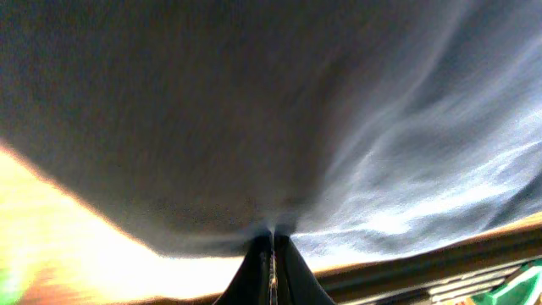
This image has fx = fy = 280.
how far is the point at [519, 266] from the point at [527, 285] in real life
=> 0.027 m
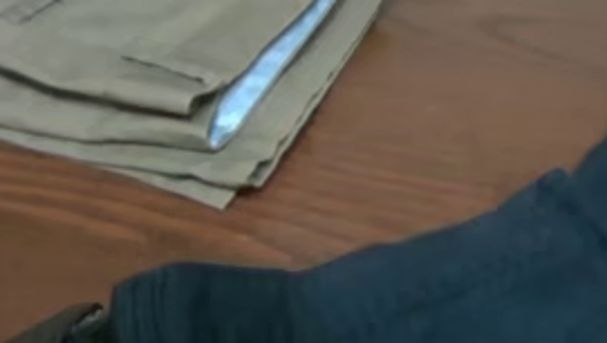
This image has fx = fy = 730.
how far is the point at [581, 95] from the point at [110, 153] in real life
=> 0.278 m
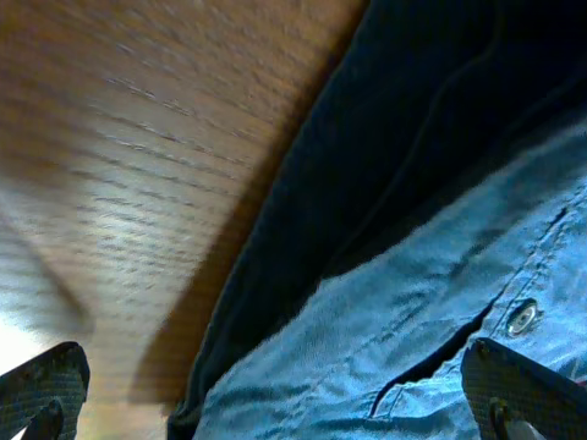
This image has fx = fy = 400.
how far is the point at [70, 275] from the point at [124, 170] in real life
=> 0.030 m
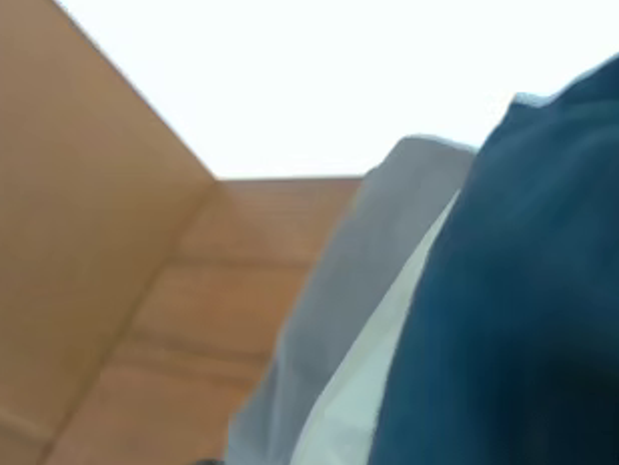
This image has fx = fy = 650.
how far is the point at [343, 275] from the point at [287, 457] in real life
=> 0.099 m
